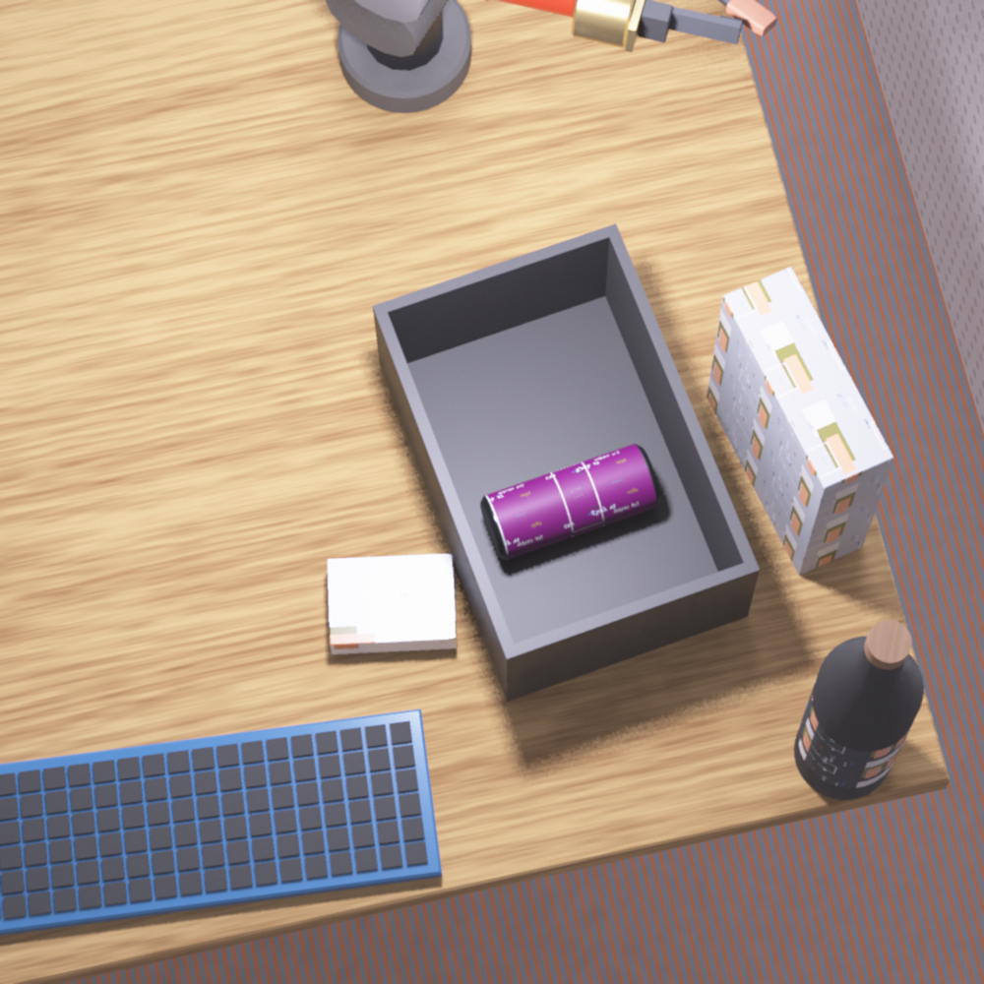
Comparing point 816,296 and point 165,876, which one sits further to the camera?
point 816,296

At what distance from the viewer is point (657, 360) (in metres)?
2.258

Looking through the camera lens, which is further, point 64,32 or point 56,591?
point 64,32

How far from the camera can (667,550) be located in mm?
2319

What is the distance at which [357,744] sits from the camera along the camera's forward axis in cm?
225.5

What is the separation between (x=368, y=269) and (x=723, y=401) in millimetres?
317

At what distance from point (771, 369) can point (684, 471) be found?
0.183 meters

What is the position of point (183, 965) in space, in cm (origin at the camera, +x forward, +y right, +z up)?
(312.6, -32.7, -50.2)

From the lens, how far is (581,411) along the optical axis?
7.737 ft

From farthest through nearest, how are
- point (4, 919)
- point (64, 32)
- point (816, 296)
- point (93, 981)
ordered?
point (816, 296) → point (93, 981) → point (64, 32) → point (4, 919)

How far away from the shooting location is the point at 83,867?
2.225 m

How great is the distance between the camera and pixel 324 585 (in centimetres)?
231.5

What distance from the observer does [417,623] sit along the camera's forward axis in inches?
89.59

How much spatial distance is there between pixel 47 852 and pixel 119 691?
13.9 cm

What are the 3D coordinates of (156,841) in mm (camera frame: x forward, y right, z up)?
(2231, -253, -265)

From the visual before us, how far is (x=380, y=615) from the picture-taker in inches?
89.69

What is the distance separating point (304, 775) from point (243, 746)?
2.07 inches
